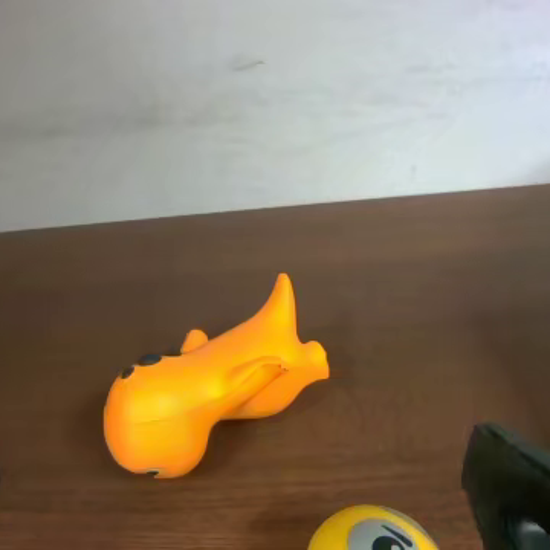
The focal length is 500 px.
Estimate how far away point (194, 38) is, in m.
0.538
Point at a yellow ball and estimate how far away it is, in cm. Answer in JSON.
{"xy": [365, 527], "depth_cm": 19.4}
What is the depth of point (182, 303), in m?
0.460
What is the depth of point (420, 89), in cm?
54.4
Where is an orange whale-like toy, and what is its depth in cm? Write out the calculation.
Location: (237, 375)
Opposite edges: (110, 448), (295, 336)
Size in the image = √((295 - 110)² + (448 - 336)²) = 216 px
True size ≈ 12.6 cm
Depth = focal length × true size / size in the image = 500 × 12.6 / 216 = 29.2 cm
